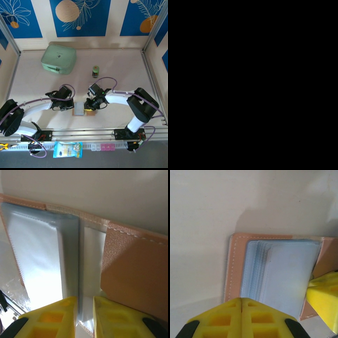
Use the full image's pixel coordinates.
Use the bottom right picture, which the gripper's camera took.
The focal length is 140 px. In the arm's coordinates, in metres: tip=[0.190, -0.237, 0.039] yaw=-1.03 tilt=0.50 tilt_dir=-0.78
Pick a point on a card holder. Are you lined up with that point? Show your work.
Card holder: pixel (232, 264)
Going straight down, the gripper lands at: (230, 290)
Gap right in the image: about 0.003 m
Gap up in the image: about 0.021 m
Image right, in the arm's axes = (cos(yaw), sin(yaw)) = (cos(-1.03), sin(-1.03)) = (0.515, -0.857)
Image up, in the arm's axes = (-sin(yaw), cos(yaw)) = (0.857, 0.515)
Move = gap right * image right + gap up * image up = 0.003 * (0.515, -0.857) + 0.021 * (0.857, 0.515) = (0.020, 0.008) m
Target = tip + move = (0.190, -0.237) + (0.020, 0.008) = (0.210, -0.229) m
Length of the move = sqrt(0.020^2 + 0.008^2) = 0.022 m
Lined up (within 0.02 m)? 0.022 >= 0.02, so no
